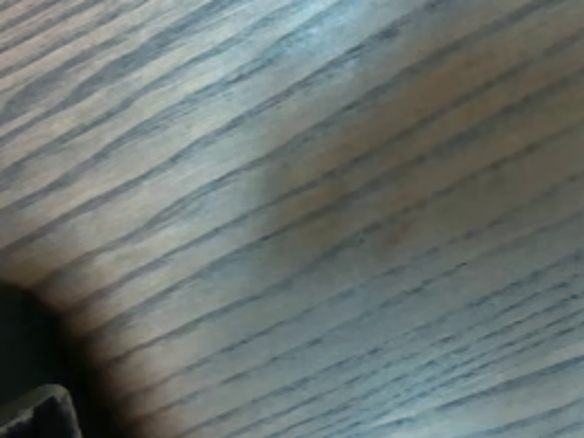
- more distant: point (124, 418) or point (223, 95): point (124, 418)
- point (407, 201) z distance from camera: 181 millimetres
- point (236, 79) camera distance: 180 millimetres
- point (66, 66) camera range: 188 millimetres
